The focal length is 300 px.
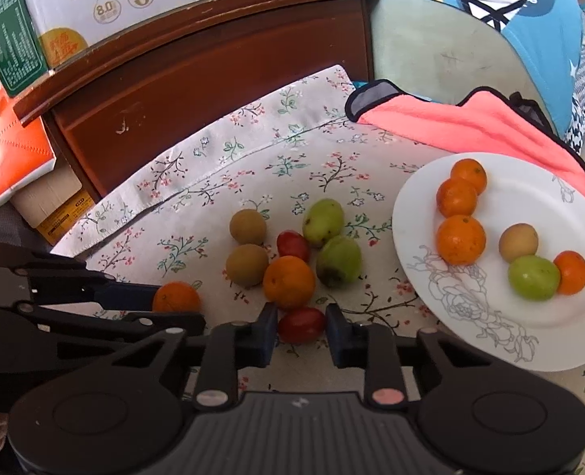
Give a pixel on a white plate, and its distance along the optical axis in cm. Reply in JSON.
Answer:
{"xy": [504, 331], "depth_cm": 13.0}

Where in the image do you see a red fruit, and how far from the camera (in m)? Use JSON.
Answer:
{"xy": [302, 324], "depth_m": 0.155}

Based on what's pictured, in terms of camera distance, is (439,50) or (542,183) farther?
(439,50)

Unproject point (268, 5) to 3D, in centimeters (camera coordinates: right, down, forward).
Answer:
(-2.9, -26.6, 26.7)

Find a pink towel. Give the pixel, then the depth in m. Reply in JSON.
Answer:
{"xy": [464, 126], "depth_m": 0.256}

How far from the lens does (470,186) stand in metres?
0.185

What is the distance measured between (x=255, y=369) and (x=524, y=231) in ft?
0.633

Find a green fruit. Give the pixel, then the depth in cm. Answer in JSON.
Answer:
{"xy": [533, 277], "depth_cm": 13.7}

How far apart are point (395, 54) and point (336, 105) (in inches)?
6.01

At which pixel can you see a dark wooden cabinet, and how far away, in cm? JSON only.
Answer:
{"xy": [206, 78], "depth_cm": 29.9}

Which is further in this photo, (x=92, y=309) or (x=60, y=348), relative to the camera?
(x=92, y=309)

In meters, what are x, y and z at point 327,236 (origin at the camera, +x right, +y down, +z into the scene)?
(0.023, -0.001, 0.200)

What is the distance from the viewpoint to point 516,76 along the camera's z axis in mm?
242

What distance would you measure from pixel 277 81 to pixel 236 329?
348 mm

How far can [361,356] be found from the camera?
3.61 inches

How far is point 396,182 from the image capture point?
248 mm

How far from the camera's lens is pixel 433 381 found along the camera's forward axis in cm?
6.5

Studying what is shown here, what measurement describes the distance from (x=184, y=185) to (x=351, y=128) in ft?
0.661

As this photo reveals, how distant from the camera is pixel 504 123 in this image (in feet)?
0.775

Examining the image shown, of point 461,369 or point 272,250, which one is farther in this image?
point 272,250

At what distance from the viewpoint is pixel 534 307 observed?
139 millimetres

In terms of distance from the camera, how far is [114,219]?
10.93 inches
